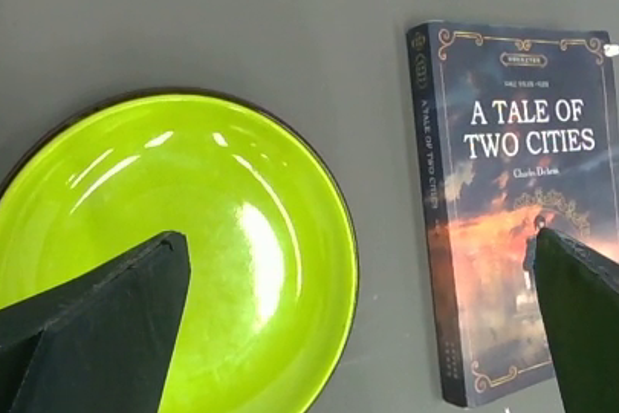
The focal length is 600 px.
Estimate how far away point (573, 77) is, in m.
0.378
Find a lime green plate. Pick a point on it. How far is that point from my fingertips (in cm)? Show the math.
Where the fingertips would meet: at (358, 246), depth: about 14.9 cm
Lime green plate: at (202, 167), depth: about 25.8 cm
Forward = object depth - fingertip depth = 25.8 - 14.9 = 10.9 cm
Right of the fingertips: about -6.7 cm
Down from the fingertips: about -2.0 cm
Total distance = sqrt(forward^2 + right^2 + down^2) = sqrt(10.9^2 + (-6.7)^2 + (-2.0)^2) = 12.9 cm
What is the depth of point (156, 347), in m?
0.128
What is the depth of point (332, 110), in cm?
30.8
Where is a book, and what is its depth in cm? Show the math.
Pixel: (515, 103)
Opposite edges: (511, 28), (531, 382)
Size in the image = sqrt((531 - 511)^2 + (382 - 28)^2) = 355 px
True size: about 20.6 cm
Distance from the camera = focal length * true size / size in the image = 600 * 20.6 / 355 = 34.8 cm
